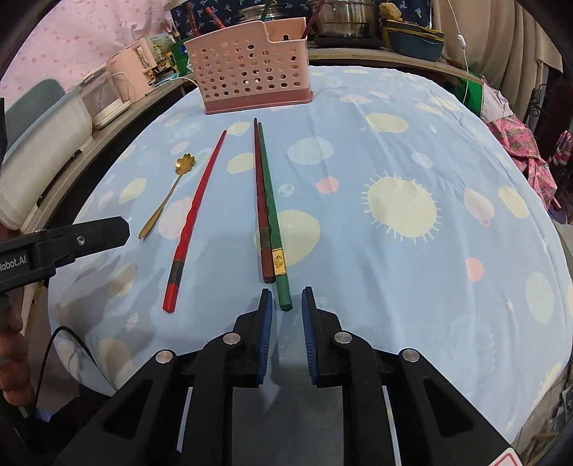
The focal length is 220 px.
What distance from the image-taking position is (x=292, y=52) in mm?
226

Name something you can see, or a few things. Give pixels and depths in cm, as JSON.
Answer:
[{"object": "pink perforated utensil holder", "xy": [251, 68], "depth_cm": 24.9}, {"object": "dark red chopstick", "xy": [260, 201], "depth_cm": 17.6}]

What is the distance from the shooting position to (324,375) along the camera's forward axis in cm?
6.4

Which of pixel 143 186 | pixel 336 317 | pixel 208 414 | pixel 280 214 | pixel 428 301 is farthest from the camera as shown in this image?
pixel 143 186

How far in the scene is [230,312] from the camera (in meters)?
0.130

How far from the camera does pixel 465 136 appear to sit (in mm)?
202

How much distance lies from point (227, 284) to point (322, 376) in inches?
3.71

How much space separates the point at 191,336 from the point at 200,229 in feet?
0.284

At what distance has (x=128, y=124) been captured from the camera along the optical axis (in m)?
0.411

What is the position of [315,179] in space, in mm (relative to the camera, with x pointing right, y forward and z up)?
(23, 184, 52)

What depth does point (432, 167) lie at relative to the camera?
0.569ft

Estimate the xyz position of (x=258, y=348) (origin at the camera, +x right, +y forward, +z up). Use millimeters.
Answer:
(-11, 75, -39)

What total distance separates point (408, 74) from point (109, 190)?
0.721m

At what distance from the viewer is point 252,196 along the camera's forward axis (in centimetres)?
18.4

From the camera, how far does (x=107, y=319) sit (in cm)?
13.5

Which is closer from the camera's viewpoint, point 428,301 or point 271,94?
point 428,301

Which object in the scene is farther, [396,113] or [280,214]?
[396,113]

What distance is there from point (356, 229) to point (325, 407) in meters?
0.115
